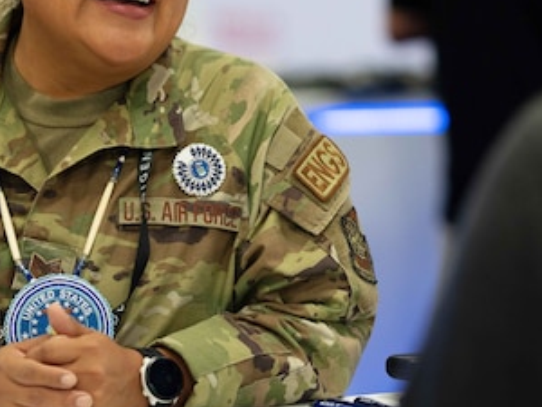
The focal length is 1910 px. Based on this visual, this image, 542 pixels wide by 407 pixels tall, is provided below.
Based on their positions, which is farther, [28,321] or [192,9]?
[192,9]

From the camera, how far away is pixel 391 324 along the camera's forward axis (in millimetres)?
4490

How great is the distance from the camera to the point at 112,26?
2.35 metres

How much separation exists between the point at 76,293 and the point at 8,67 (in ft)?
1.14

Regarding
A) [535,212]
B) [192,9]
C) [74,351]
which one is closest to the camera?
[535,212]

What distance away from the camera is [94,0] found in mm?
2358

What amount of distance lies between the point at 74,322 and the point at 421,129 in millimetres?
2927

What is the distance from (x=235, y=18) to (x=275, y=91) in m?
4.63

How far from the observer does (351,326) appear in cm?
239

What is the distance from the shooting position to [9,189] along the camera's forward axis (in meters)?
2.36

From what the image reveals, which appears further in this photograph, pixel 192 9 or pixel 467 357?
pixel 192 9

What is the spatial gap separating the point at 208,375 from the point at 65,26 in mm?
479

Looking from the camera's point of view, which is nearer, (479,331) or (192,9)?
(479,331)

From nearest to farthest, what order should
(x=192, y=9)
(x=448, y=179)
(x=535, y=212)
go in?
(x=535, y=212) → (x=192, y=9) → (x=448, y=179)

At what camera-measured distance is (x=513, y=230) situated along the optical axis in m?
1.21

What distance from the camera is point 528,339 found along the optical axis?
120cm

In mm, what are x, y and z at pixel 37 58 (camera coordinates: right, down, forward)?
(-299, -185, 2447)

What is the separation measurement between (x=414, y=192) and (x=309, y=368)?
2.73 meters

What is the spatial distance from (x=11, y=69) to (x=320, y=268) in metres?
0.48

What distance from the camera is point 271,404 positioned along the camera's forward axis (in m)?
2.30

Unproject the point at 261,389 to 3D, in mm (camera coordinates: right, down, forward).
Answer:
(-11, 219, 2268)

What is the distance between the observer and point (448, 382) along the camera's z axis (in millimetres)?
1248

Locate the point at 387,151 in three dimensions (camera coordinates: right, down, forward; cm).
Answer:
(30, -14, 497)
